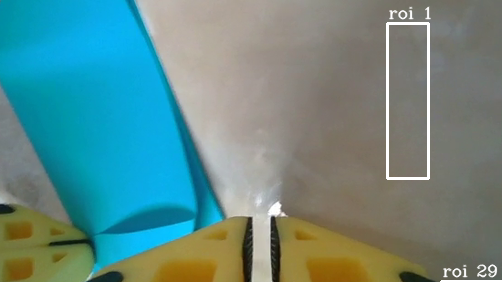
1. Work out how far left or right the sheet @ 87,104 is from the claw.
left by 0.067 metres
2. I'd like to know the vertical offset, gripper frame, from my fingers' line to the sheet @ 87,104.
up by 0.011 metres
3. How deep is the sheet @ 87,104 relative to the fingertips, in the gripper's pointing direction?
0.055 metres
